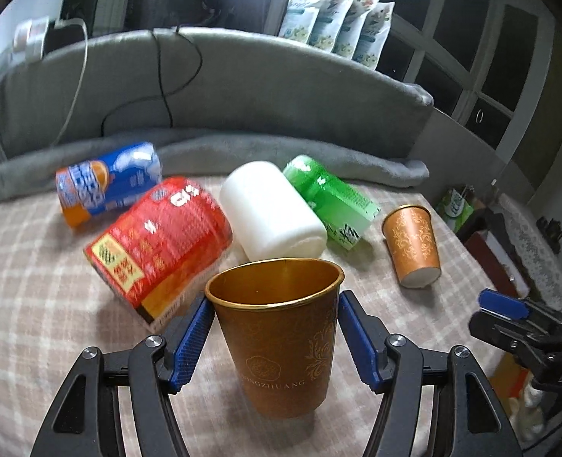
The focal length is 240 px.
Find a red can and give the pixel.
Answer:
[158,243]

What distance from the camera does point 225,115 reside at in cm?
30.4

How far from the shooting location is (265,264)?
5.61 inches

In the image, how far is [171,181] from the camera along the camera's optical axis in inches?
6.23

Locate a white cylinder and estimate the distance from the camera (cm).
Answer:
(271, 213), 18.7 cm

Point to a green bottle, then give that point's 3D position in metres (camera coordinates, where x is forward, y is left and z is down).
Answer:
(330, 201), at (0.249, -0.054, -0.029)

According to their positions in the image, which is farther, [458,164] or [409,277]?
[458,164]

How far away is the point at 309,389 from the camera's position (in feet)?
0.34

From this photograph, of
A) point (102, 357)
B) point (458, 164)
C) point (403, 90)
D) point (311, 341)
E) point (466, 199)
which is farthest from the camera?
point (466, 199)

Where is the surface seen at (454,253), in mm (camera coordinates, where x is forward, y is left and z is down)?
(327, -305, 42)

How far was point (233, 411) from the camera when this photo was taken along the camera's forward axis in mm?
126

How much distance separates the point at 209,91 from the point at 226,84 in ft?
0.08

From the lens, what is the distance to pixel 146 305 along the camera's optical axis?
116 mm

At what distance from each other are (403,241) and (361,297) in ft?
0.27

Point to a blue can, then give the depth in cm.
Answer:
(105, 182), 18.6 cm

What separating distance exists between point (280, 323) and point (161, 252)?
0.280 ft

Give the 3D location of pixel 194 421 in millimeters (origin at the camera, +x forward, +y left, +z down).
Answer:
(113, 59, 133)

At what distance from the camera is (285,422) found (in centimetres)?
12.7

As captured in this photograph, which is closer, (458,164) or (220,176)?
(220,176)

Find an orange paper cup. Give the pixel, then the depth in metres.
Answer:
(284, 346), 0.090 metres

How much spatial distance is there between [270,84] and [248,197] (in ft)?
0.65

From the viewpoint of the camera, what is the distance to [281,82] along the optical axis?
0.29 metres
